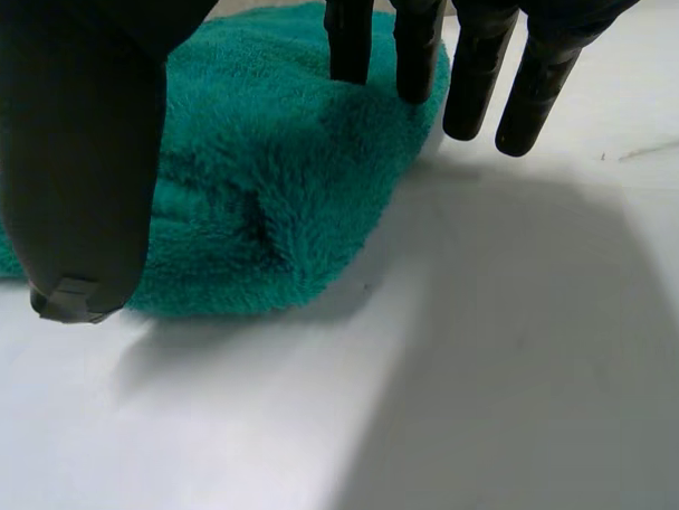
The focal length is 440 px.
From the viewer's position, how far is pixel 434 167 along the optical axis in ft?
0.58

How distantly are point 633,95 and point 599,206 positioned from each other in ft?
0.40

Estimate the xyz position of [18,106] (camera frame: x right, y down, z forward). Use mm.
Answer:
(-49, -22, 65)

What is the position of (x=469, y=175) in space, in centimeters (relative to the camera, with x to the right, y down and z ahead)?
(5.0, -3.1, 17.0)

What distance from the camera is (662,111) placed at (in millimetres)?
204

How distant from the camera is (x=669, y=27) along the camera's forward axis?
13.72 inches

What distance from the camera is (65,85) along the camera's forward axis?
6.3 cm

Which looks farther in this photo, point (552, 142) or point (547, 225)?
point (552, 142)

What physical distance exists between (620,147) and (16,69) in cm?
20.0

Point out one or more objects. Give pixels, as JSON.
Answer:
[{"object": "towel", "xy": [268, 180]}]

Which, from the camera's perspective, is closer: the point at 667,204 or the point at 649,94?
the point at 667,204

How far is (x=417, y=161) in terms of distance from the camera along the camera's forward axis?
18.0 cm

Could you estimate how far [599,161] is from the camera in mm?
169

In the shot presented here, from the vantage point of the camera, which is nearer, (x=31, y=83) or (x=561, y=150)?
(x=31, y=83)

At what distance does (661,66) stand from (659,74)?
18 millimetres

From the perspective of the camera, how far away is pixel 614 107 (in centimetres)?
21.6

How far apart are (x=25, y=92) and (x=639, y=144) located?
20.6 centimetres

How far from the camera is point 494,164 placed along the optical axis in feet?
0.58
